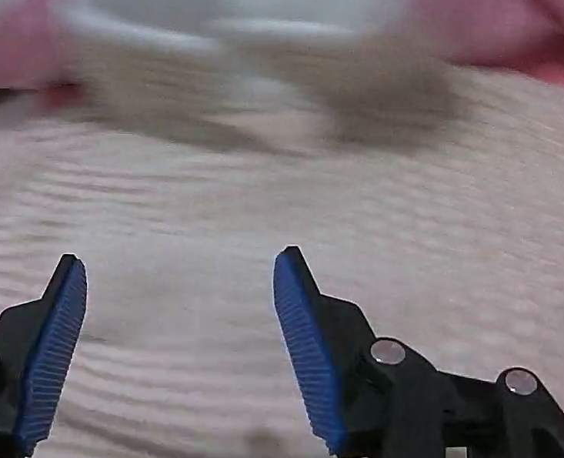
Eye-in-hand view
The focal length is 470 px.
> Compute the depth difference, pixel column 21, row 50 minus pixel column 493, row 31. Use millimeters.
That's about 48 mm.
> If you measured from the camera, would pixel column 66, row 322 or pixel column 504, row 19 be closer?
Pixel column 66, row 322 is in front.
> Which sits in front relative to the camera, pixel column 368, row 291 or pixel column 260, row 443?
The nearer one is pixel column 260, row 443.
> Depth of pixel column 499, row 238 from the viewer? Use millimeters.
That's 229 mm.
